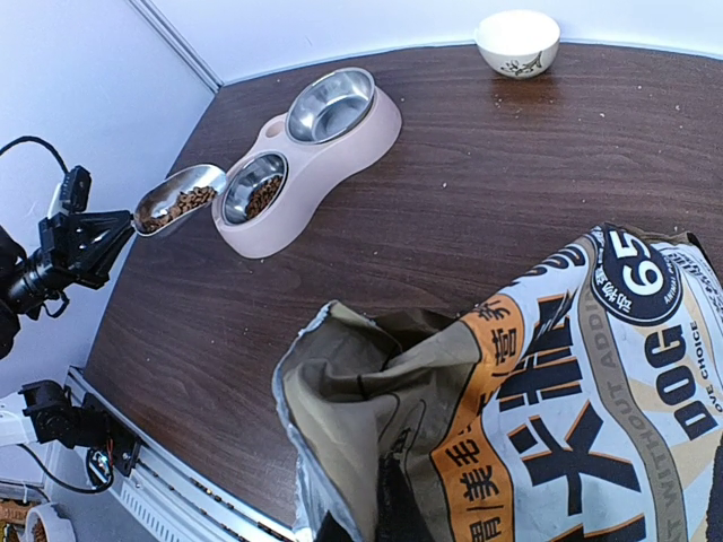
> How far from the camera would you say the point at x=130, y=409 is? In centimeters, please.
About 48.7cm.
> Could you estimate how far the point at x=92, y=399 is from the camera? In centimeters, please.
About 52.1cm.
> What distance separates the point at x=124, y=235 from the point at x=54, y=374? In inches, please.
About 18.3in.
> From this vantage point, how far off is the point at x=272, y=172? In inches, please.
About 20.0in.
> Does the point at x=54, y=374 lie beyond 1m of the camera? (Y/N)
N.
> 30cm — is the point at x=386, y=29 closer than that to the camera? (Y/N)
N.
